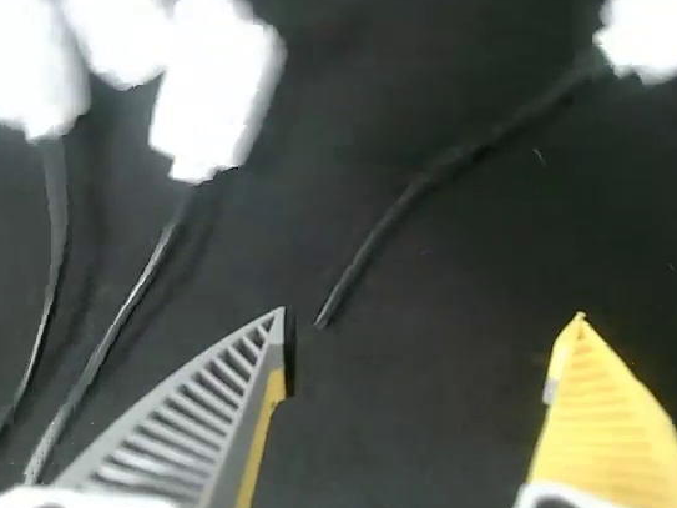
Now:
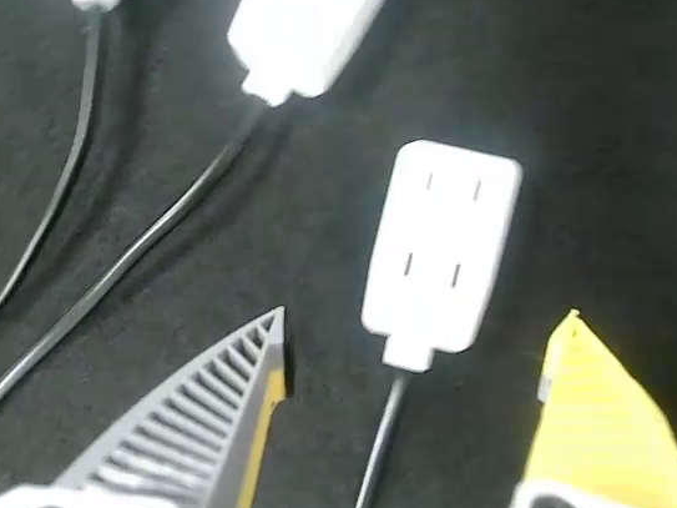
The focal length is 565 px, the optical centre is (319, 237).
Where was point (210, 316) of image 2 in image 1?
[192, 358]
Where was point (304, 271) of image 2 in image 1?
[256, 306]
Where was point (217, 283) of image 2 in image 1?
[192, 331]
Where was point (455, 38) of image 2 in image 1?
[330, 100]
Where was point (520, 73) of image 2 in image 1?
[384, 116]
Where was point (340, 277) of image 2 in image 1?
[285, 304]
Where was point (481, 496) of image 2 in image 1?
[428, 448]
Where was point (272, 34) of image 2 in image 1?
[187, 133]
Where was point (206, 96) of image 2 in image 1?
[151, 187]
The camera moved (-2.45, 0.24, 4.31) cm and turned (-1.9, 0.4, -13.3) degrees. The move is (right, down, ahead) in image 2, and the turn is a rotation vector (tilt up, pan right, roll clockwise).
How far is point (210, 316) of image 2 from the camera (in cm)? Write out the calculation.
Match in image 1: (192, 358)
Lens distortion: small
Without the rotation = (192, 358) rotated by (1.9, -0.4, 13.3) degrees = (166, 306)
Parallax in x = 166 - 210 = -44 px
Pixels from centre = 166 - 319 = -153 px
Depth = (focal length * move right - pixels from centre * move ahead) / parallax = (565 * (-2.45) - (-153) * 4.31) / (-44) = (-1384.25 - (-659.43)) / (-44) = -724.82 / (-44) = 16.5 cm
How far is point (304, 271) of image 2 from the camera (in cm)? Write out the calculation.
Match in image 1: (256, 306)
Lens distortion: small
Without the rotation = (256, 306) rotated by (1.9, -0.4, 13.3) degrees = (240, 271)
Parallax in x = 240 - 304 = -64 px
Pixels from centre = 240 - 319 = -79 px
Depth = (focal length * move right - pixels from centre * move ahead) / parallax = (565 * (-2.45) - (-79) * 4.31) / (-64) = (-1384.25 - (-340.49)) / (-64) = -1043.76 / (-64) = 16.3 cm
